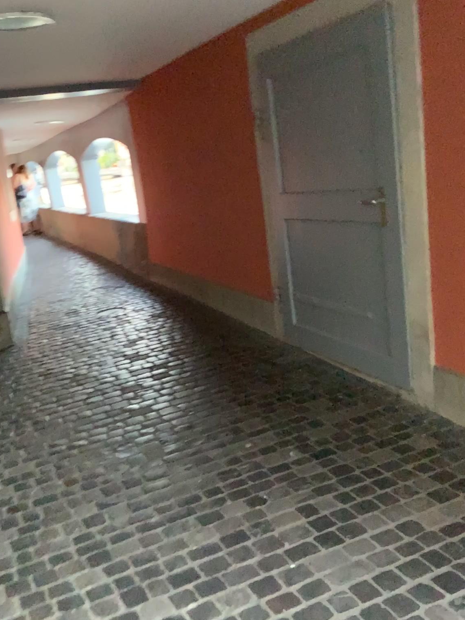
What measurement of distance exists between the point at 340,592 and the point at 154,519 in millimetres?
810

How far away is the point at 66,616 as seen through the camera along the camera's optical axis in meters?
2.04

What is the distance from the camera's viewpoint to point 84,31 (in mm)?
3578

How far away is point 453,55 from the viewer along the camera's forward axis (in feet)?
8.70

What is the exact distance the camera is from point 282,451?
2.97 m

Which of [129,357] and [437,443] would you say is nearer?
[437,443]

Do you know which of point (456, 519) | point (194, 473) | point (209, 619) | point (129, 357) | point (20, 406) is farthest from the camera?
point (129, 357)

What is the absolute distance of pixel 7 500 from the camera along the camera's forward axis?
277 centimetres

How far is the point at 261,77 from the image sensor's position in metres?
4.06

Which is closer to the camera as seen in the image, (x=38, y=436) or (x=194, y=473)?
(x=194, y=473)

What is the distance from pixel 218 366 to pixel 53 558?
6.59ft

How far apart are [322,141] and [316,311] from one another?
3.53 ft

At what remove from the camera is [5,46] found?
3706 millimetres

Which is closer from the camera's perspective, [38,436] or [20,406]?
[38,436]

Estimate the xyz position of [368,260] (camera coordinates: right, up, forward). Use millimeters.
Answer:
(720, 266, 3459)

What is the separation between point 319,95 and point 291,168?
55 cm

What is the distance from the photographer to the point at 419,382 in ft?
10.8

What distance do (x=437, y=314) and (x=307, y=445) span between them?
2.84 feet

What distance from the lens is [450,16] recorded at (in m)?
2.62

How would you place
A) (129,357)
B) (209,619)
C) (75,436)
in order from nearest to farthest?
1. (209,619)
2. (75,436)
3. (129,357)

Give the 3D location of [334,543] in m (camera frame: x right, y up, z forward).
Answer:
(0.35, -0.81, 2.28)

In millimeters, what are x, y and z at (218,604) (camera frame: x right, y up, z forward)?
(-44, -915, 2032)

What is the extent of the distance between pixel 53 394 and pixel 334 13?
2.70m
